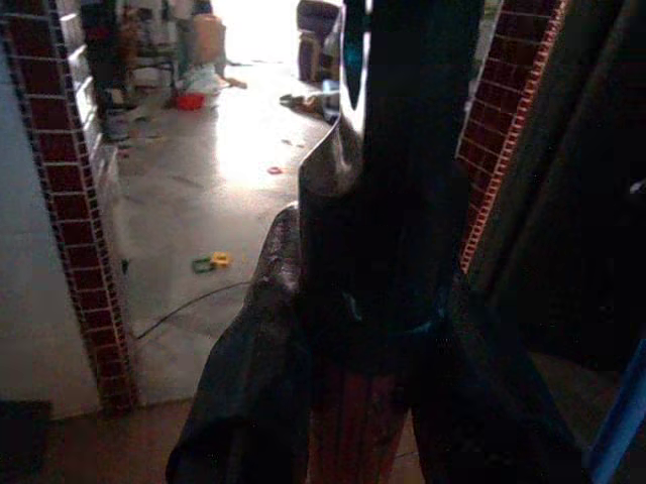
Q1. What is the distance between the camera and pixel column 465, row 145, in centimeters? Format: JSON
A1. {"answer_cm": 110.8}

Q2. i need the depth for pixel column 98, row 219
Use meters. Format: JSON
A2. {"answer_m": 0.689}

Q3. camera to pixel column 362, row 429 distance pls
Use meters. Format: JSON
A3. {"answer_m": 0.079}

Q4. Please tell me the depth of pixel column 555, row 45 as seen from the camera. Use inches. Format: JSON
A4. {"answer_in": 33.7}

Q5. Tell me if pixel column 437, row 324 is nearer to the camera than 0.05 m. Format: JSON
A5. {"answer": false}

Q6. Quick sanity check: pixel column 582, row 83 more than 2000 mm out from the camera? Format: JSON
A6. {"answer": false}

